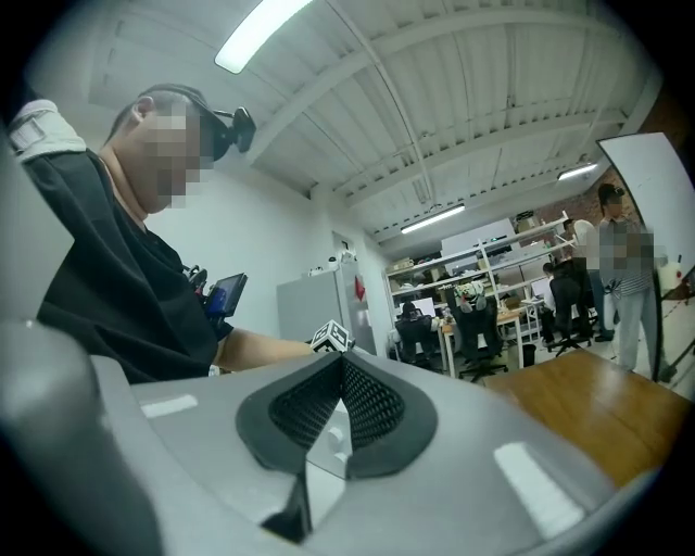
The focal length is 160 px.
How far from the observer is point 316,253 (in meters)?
1.78

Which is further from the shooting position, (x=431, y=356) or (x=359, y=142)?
(x=431, y=356)

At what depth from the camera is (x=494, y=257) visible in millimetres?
3238

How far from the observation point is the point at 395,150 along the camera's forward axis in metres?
1.63

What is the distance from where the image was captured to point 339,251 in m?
1.79

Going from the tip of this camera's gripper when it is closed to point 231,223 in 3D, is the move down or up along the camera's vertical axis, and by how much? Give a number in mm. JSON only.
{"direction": "up", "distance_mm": 446}

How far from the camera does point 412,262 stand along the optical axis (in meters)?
3.06

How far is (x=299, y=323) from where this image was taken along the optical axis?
1.03 metres

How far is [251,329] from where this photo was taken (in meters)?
1.02

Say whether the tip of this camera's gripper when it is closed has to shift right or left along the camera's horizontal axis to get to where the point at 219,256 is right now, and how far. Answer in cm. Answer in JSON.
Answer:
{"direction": "left", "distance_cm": 87.3}

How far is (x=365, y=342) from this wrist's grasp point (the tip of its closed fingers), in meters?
1.04

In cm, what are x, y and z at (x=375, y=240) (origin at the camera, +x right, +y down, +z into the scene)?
(60.9, -74.6, 358.9)

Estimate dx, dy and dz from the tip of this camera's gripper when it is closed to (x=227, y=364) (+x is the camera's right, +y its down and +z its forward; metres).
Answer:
(-0.287, 0.168, 0.215)

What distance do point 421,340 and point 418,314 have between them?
36.2 cm

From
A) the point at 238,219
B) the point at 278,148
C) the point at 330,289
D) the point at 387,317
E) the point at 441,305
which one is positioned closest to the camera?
the point at 330,289

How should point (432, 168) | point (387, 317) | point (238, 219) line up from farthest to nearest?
1. point (387, 317)
2. point (432, 168)
3. point (238, 219)

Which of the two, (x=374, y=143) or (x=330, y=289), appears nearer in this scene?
(x=330, y=289)

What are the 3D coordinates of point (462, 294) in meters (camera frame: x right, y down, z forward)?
(1.173, 0.214, 1.489)

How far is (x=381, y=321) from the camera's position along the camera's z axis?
2.64m

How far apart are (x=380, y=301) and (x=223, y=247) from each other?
2.44 meters

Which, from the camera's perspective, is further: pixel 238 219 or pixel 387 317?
pixel 387 317

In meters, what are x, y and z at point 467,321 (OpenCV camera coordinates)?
(1.300, 0.521, 1.524)

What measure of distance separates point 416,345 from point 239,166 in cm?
293.0

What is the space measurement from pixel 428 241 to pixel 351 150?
102.48 inches

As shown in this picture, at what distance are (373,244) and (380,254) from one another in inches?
13.88

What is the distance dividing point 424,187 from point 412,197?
274 mm

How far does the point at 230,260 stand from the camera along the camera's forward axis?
1026 millimetres
